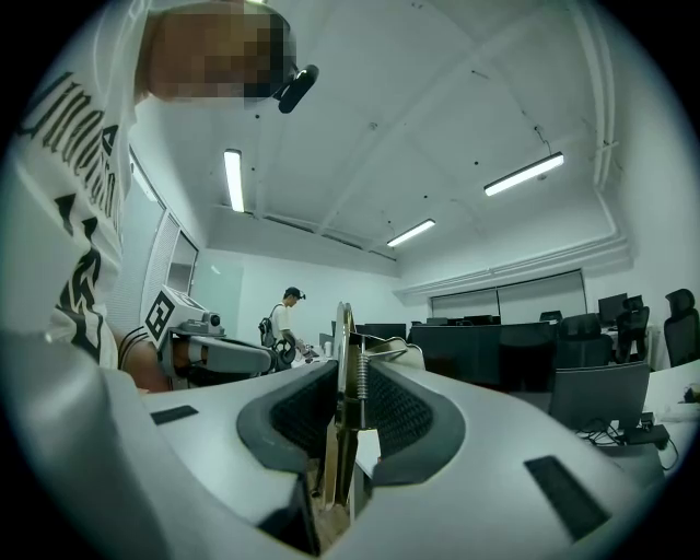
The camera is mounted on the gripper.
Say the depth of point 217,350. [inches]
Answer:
about 5.7 inches
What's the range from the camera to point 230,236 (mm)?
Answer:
about 3018 millimeters
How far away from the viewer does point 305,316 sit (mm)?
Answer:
about 3454 millimeters
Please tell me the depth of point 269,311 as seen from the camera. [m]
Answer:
about 3.133 meters
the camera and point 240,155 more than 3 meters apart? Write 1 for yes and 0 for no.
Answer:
0
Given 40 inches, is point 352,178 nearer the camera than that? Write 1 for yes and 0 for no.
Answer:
0
